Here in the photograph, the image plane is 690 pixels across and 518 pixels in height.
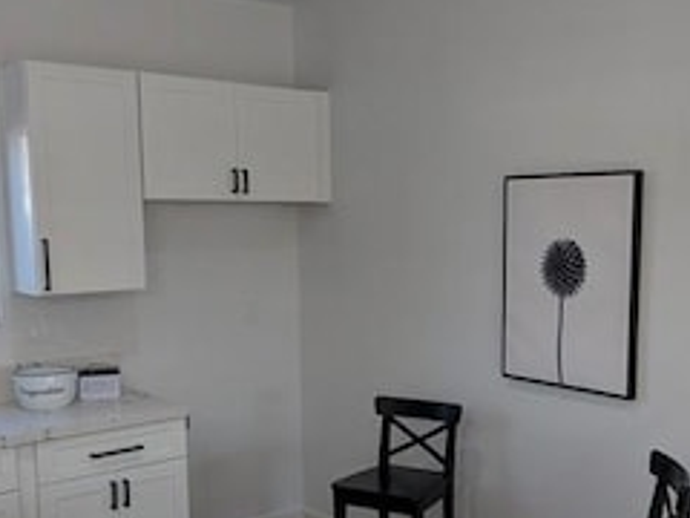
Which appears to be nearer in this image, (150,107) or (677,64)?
(677,64)

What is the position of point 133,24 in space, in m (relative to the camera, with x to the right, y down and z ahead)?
(-0.91, -1.01, 4.01)

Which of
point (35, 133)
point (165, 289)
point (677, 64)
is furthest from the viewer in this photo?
point (165, 289)

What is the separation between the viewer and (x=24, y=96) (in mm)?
3434

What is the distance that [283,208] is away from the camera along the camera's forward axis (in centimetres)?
449

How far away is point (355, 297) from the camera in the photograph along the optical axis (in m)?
4.17

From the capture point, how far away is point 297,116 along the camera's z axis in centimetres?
415

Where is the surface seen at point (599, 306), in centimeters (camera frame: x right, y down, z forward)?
(88, 17, 299)

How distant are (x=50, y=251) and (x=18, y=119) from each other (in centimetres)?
52

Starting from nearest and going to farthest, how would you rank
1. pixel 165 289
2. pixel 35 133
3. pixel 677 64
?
pixel 677 64
pixel 35 133
pixel 165 289

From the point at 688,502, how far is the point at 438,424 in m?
1.56

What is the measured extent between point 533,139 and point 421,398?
1238 mm

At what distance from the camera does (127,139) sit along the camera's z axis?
12.0 feet

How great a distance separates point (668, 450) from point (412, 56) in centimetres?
194

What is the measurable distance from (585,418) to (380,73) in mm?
1776

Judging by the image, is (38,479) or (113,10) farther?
(113,10)

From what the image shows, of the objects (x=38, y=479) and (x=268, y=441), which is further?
(x=268, y=441)

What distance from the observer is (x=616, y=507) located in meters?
3.00

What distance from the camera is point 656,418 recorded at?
9.37 feet

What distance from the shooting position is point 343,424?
14.1 ft

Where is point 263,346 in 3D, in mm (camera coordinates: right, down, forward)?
(-404, 449, 4453)

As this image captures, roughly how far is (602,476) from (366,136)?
6.09 feet

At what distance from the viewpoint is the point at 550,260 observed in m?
3.15
